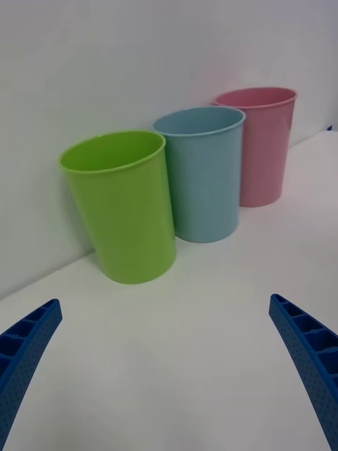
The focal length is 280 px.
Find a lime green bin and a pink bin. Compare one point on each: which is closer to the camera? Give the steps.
Lime green bin: pixel (122, 193), depth: about 38.7 cm
Pink bin: pixel (269, 118), depth: about 51.9 cm
Compare the depths: 38.7 < 51.9
Closer to the camera: lime green bin
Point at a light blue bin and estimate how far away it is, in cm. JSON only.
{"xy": [204, 156], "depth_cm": 45.0}
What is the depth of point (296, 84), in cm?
75.1
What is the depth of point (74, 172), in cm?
37.5
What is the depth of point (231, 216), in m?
0.549
